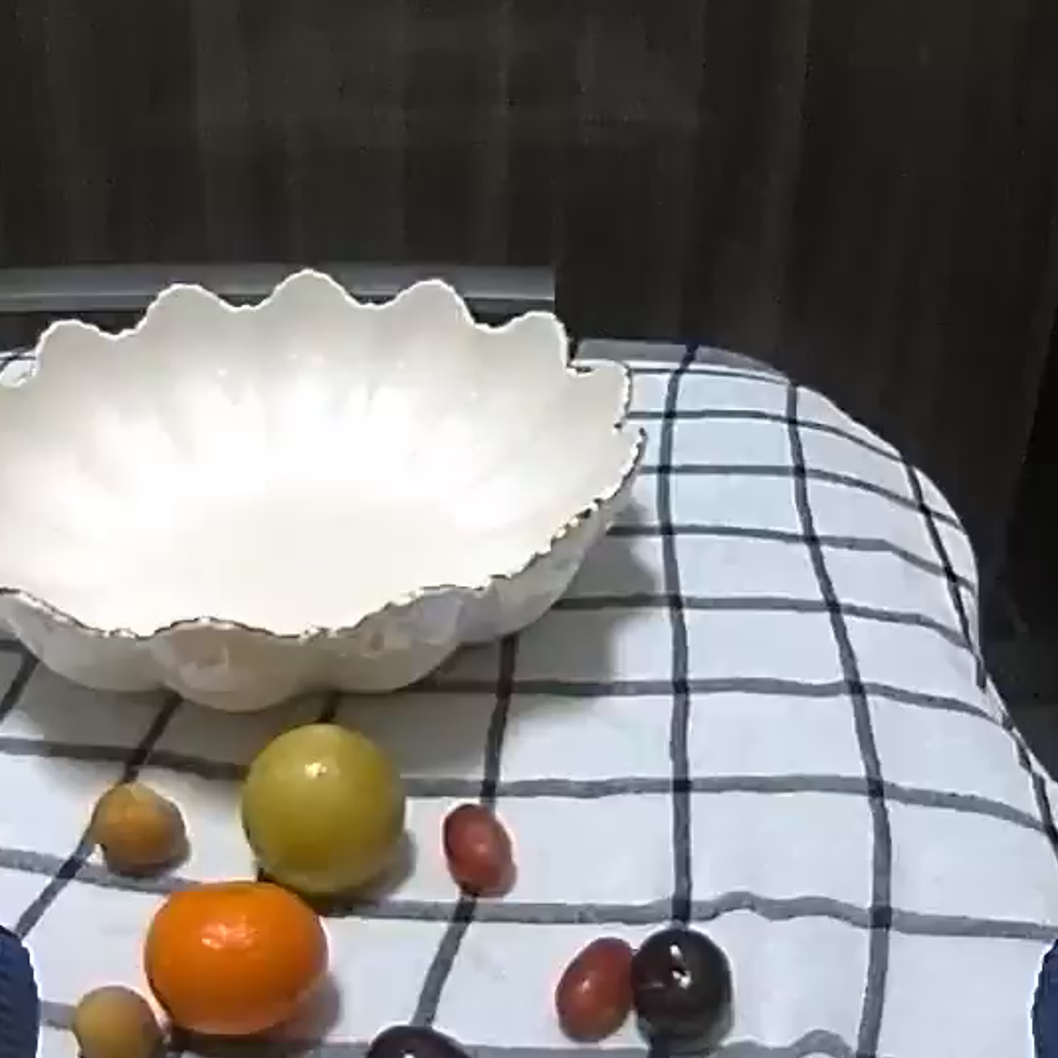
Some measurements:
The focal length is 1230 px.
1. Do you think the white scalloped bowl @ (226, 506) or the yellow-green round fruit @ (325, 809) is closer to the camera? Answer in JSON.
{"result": "yellow-green round fruit"}
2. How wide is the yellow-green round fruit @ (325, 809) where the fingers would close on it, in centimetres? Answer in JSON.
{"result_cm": 4.5}
